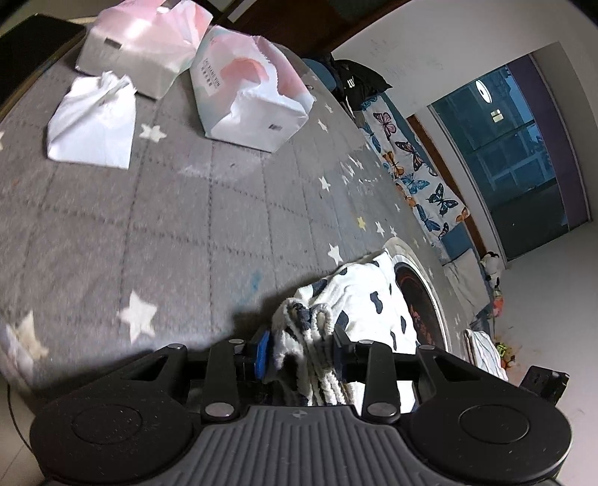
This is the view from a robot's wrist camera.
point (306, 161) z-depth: 0.3 m.
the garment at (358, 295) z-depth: 0.2 m.
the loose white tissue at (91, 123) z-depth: 0.1 m.
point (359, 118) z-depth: 1.5 m.
